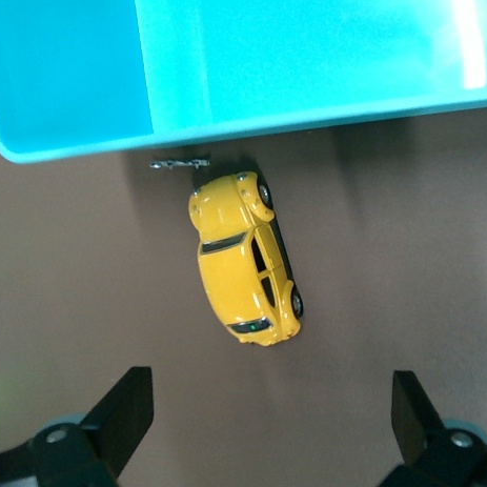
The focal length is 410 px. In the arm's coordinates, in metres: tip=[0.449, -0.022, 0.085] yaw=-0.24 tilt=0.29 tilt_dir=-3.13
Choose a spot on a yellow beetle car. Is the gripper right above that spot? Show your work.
Yellow beetle car: at (243, 260)
Going straight down, the gripper lands at: (324, 314)
Gap right in the image ≈ -0.038 m
Gap up in the image ≈ 0.041 m
Image right, in the arm's axes = (cos(yaw), sin(yaw)) = (cos(-0.24), sin(-0.24)) = (0.971, -0.238)
Image up, in the arm's axes = (-sin(yaw), cos(yaw)) = (0.238, 0.971)
Move = gap right · image right + gap up · image up = -0.038 · (0.971, -0.238) + 0.041 · (0.238, 0.971) = (-0.027, 0.049) m
New position = tip + move = (0.449, -0.022) + (-0.027, 0.049) = (0.422, 0.027) m
Length of the move = √((-0.027)² + 0.049²) = 0.056 m
Lined up (within 0.02 m)? 0.056 ≥ 0.02, so no
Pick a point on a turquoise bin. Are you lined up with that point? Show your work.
Turquoise bin: at (98, 66)
Going straight down, the gripper lands at: (324, 314)
Gap right in the image ≈ -0.111 m
Gap up in the image ≈ 0.147 m
Image right, in the arm's axes = (cos(yaw), sin(yaw)) = (cos(-0.24), sin(-0.24)) = (0.971, -0.238)
Image up, in the arm's axes = (-sin(yaw), cos(yaw)) = (0.238, 0.971)
Move = gap right · image right + gap up · image up = -0.111 · (0.971, -0.238) + 0.147 · (0.238, 0.971) = (-0.073, 0.169) m
New position = tip + move = (0.449, -0.022) + (-0.073, 0.169) = (0.376, 0.147) m
Length of the move = √((-0.073)² + 0.169²) = 0.184 m
Lined up (within 0.02 m)? 0.184 ≥ 0.02, so no
